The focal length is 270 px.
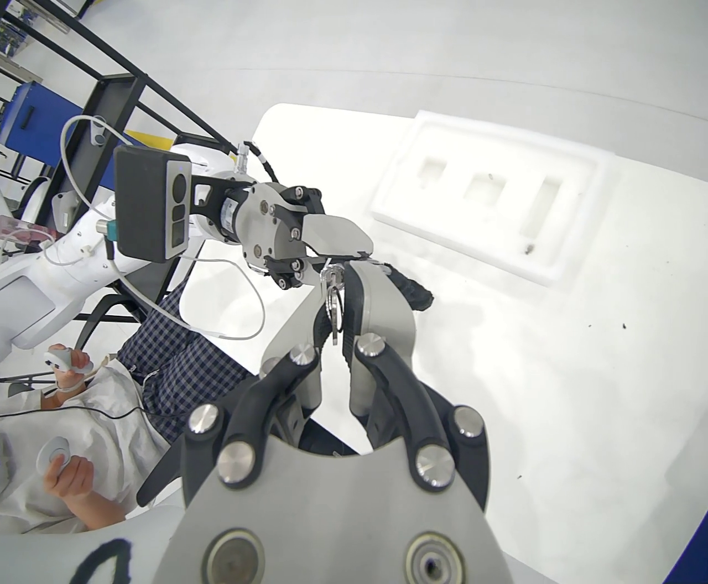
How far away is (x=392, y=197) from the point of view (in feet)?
1.526

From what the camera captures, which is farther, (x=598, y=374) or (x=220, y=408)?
(x=598, y=374)

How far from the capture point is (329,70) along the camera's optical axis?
1410 mm

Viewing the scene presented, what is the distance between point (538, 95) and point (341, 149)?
40.28 inches

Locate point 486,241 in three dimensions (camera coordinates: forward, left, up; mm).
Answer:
(397, -218, 61)

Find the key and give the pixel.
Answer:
[338,288]

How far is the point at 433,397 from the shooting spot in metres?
0.079

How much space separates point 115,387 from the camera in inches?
26.30

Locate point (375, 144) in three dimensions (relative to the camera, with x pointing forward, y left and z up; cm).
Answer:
(52.3, -6.3, 27.6)

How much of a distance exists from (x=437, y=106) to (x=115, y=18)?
14.699ft

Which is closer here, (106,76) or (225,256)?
(225,256)

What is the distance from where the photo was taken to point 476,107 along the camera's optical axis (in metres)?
1.083

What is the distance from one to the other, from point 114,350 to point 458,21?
2.754m

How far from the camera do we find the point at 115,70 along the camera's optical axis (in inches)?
95.51

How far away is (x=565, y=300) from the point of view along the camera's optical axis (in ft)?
1.213

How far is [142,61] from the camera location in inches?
90.96

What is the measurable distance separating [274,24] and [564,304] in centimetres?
230.3

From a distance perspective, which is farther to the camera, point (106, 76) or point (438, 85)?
point (438, 85)
